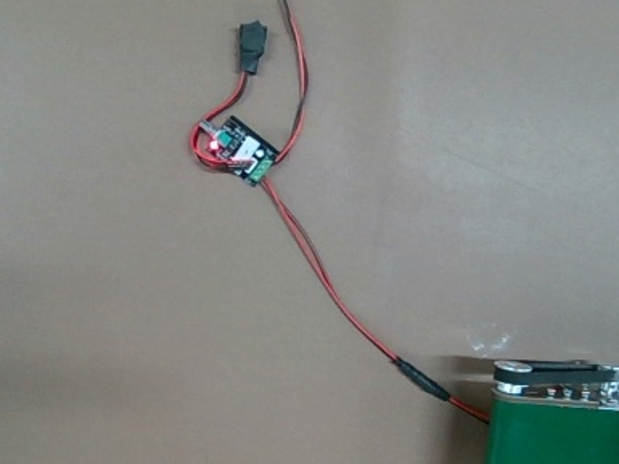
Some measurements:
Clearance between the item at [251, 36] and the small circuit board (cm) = 3.5
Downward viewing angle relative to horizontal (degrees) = 81
